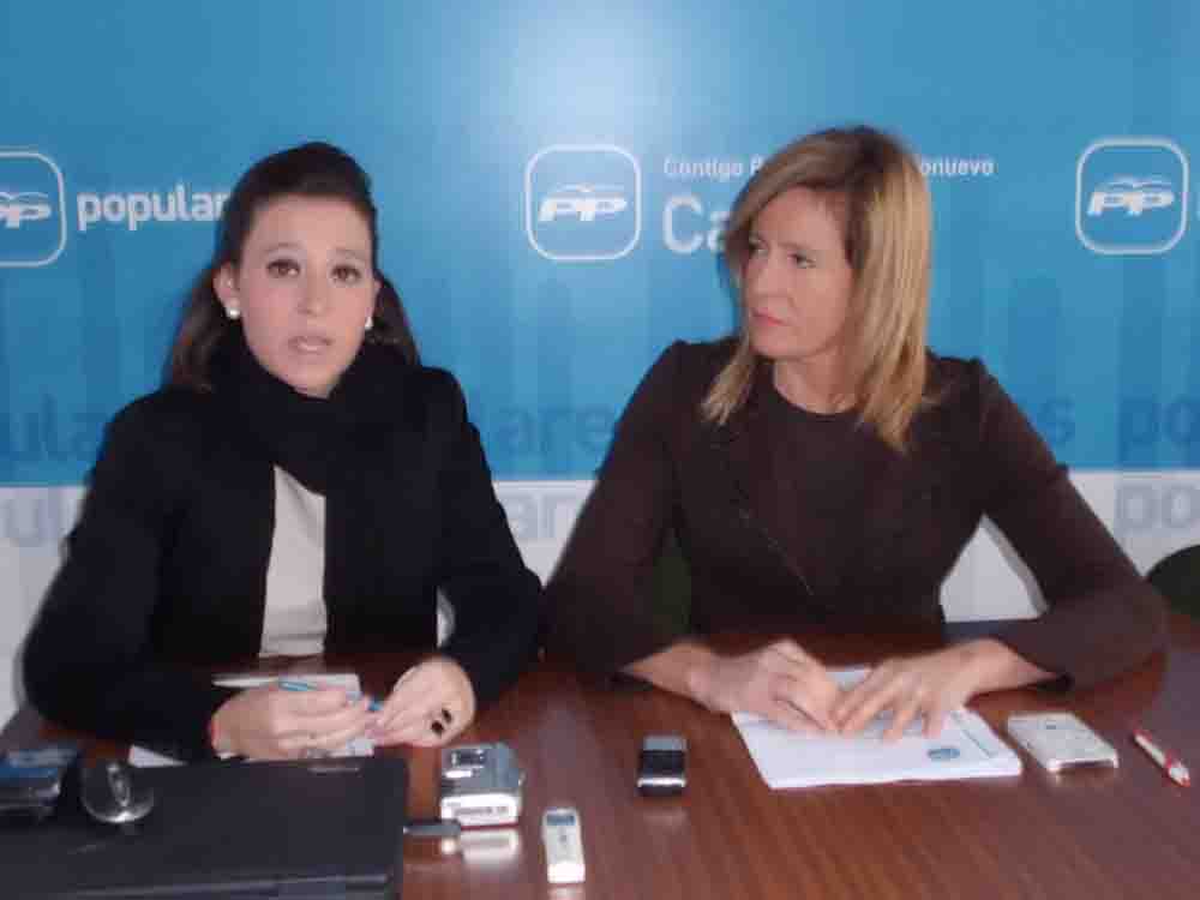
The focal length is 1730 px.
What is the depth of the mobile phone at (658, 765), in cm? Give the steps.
Edges: (661, 734), (661, 795)
Actual size across the view ≈ 5.0 cm
Size in the image = 795 - 734 = 61 px
Distance = focal length * actual size / size in the image = 1730 * 5.0 / 61 = 141.8 cm
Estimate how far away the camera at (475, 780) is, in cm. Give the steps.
Edges: (479, 743), (479, 828)
Actual size across the view ≈ 6.8 cm
Size in the image = 828 - 743 = 85 px
Distance = focal length * actual size / size in the image = 1730 * 6.8 / 85 = 138.4 cm
